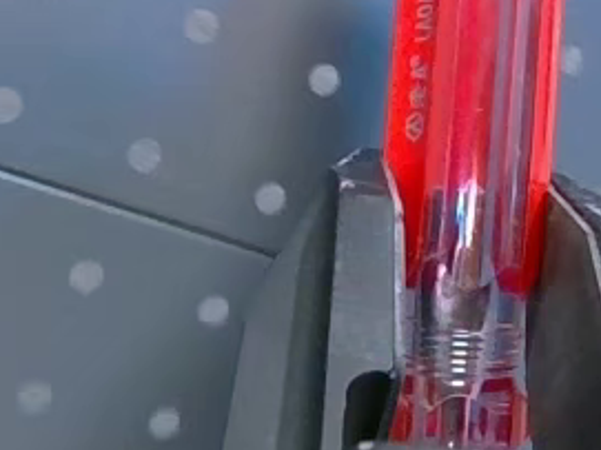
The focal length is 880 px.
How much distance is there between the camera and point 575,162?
7.29 inches

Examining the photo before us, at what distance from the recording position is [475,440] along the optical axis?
0.115 meters

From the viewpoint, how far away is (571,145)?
7.26 inches

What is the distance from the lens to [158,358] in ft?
0.545

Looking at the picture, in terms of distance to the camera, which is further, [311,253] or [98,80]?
[98,80]

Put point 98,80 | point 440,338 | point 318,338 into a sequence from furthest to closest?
1. point 98,80
2. point 440,338
3. point 318,338

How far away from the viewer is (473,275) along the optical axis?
0.114 metres

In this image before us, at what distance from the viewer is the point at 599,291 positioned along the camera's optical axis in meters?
0.093

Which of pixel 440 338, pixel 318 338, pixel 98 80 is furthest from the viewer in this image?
pixel 98 80

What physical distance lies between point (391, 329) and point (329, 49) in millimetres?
86

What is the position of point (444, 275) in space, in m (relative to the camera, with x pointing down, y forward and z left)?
(0.007, 0.114, -0.019)

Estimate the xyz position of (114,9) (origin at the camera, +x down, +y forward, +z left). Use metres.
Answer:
(-0.035, 0.146, 0.031)

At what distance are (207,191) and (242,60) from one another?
0.024m

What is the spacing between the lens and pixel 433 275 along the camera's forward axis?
0.115m

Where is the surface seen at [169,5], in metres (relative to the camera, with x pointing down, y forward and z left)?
(-0.037, 0.149, 0.022)

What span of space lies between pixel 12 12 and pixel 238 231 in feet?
0.174

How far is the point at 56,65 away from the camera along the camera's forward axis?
146mm

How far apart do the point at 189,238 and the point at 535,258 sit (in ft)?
0.224

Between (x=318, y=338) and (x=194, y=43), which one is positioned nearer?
(x=318, y=338)

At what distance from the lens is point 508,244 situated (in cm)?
11.4

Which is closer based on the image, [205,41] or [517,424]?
[517,424]
